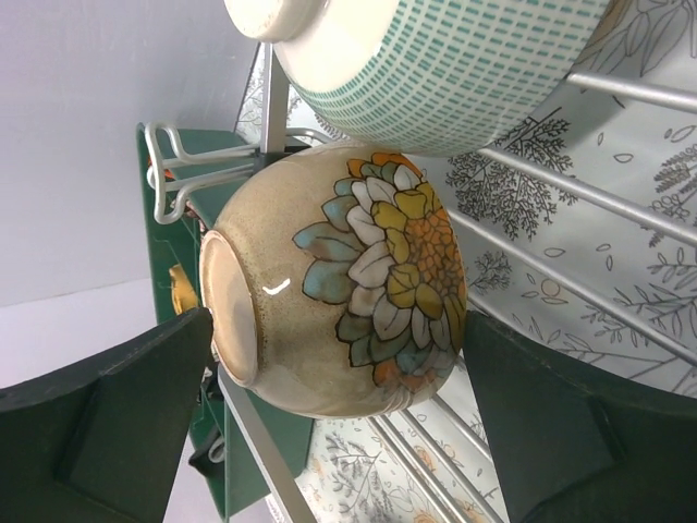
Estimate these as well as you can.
**Question:** Give me the depth of pixel (647, 500).
A. 112 mm B. 63 mm C. 35 mm
**Answer:** B.

**Question:** Camera-to-pixel (663, 381) range?
A. 136 mm B. 255 mm C. 479 mm
**Answer:** A.

**Question:** Could you figure out which of pixel (496, 324) and pixel (609, 282) is farther away?
A. pixel (496, 324) B. pixel (609, 282)
**Answer:** B.

**Question:** camera to pixel (375, 213) distance pls
A. 126 mm B. 16 mm C. 63 mm D. 32 mm
**Answer:** A.

**Question:** Can you tell how far pixel (623, 469) is from the camera?
A. 105 mm B. 172 mm C. 65 mm
**Answer:** C.

**Question:** Please report the distance between the lens and pixel (517, 357).
A. 102 mm B. 63 mm
**Answer:** A.

